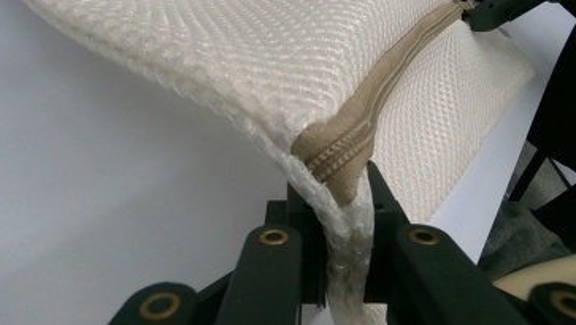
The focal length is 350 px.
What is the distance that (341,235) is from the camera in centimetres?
7.7

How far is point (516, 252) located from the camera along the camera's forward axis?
240 mm

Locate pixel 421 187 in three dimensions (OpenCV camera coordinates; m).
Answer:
(0.056, 0.011, 0.142)

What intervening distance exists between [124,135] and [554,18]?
1.462 ft

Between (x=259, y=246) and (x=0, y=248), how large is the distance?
2.85 inches

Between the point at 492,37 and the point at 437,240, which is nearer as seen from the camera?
the point at 437,240

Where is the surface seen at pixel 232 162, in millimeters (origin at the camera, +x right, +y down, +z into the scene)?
(-19, 0, 119)

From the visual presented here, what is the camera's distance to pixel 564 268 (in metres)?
0.225

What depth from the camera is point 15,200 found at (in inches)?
3.77

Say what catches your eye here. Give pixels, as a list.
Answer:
- zipper tape (370, 108)

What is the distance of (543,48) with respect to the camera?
0.307 metres

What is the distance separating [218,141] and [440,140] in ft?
0.363

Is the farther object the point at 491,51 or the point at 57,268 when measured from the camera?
the point at 491,51

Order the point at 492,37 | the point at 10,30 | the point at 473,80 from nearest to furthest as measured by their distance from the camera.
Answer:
the point at 10,30 < the point at 473,80 < the point at 492,37

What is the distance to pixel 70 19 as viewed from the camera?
93 mm

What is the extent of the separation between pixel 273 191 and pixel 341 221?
1.69 inches

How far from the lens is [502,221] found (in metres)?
0.244

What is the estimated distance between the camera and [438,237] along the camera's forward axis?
0.068 metres
